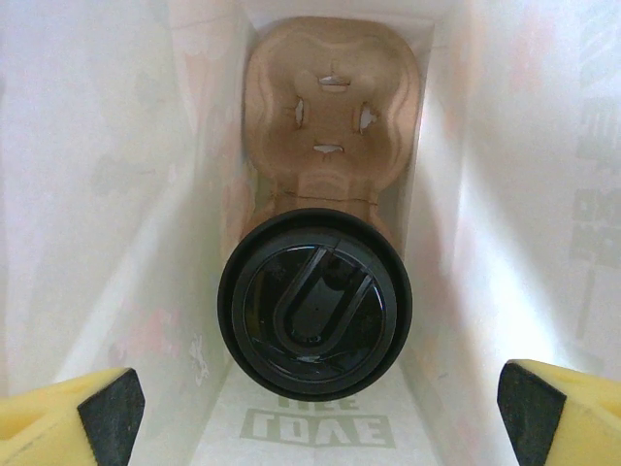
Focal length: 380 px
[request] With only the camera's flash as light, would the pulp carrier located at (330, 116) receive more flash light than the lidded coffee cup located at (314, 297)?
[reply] no
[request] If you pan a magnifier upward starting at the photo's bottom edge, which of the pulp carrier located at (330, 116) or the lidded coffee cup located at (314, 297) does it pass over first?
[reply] the lidded coffee cup
